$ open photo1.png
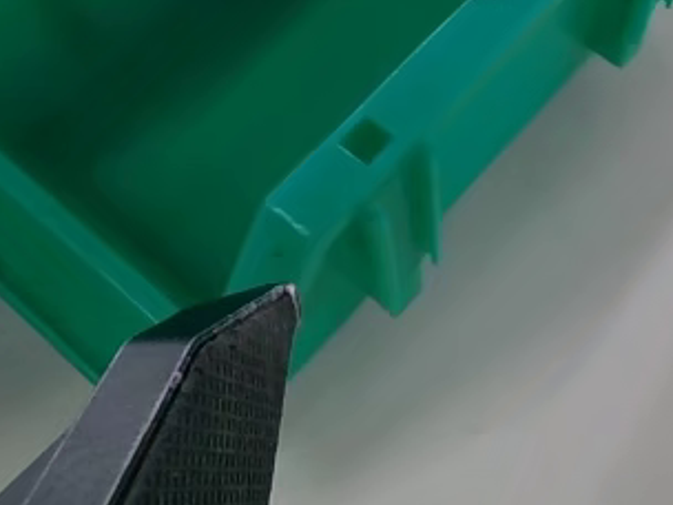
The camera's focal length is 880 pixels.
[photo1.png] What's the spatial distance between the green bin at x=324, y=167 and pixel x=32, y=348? 9.5 cm
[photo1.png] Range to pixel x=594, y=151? 22.3 cm
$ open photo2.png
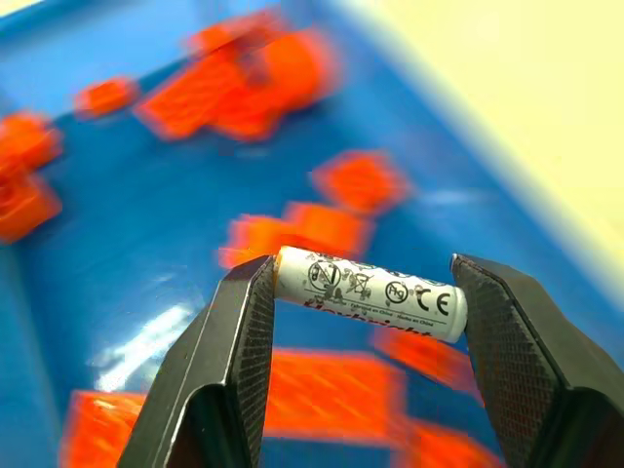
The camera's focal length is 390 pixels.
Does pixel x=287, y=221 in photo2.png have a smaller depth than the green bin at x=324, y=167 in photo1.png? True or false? False
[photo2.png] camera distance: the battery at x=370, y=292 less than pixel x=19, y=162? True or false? True
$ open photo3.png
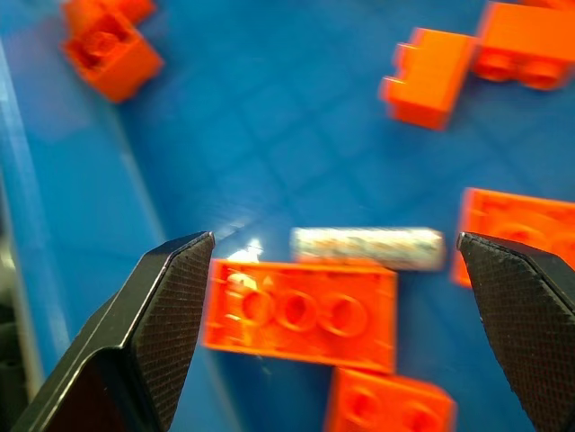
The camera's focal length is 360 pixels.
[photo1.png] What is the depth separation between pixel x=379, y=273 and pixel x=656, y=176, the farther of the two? 2.9 cm
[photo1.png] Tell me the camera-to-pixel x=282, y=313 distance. 10.2 cm
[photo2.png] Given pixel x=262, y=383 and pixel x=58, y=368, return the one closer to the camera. Pixel x=262, y=383
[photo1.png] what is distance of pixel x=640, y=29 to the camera 22.2 cm
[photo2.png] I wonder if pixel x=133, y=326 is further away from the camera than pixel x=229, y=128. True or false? False
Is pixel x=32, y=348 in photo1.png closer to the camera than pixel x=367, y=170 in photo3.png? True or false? False
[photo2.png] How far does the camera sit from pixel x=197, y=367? 6.2 cm
